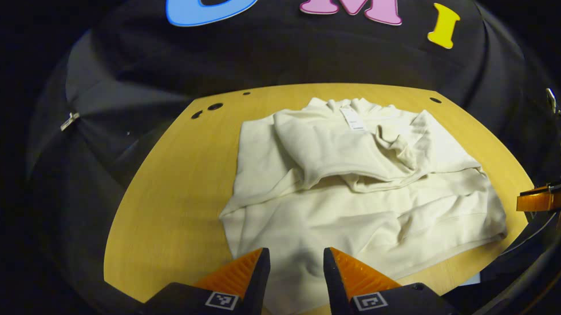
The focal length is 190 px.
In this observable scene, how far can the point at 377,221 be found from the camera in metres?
0.169

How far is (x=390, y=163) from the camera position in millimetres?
241

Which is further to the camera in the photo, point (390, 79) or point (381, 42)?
point (390, 79)

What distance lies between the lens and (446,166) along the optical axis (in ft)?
0.731

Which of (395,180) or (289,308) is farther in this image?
(395,180)

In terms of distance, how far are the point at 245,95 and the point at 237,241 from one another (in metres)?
0.578

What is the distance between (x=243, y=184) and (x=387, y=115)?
39.5 centimetres

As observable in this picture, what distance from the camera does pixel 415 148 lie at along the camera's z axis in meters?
0.264

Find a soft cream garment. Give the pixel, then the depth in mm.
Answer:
[356,189], 231 mm

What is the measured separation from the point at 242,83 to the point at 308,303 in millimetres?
719

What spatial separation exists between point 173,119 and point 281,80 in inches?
18.80

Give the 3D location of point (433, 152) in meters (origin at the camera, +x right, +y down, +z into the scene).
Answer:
(0.261, -0.016, 0.235)

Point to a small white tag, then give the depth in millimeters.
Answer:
(353, 118), 403 millimeters

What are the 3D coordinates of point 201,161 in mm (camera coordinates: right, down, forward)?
(-159, 7, 346)

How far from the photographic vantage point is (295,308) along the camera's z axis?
11.5 cm

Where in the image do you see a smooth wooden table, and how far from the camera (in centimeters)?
(173, 200), 26.9 centimeters

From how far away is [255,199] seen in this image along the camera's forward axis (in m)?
0.238

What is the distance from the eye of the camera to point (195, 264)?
177 mm

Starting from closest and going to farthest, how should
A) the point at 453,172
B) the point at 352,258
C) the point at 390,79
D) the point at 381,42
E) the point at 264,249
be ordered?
the point at 352,258, the point at 264,249, the point at 453,172, the point at 381,42, the point at 390,79

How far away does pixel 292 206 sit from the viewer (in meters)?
0.221
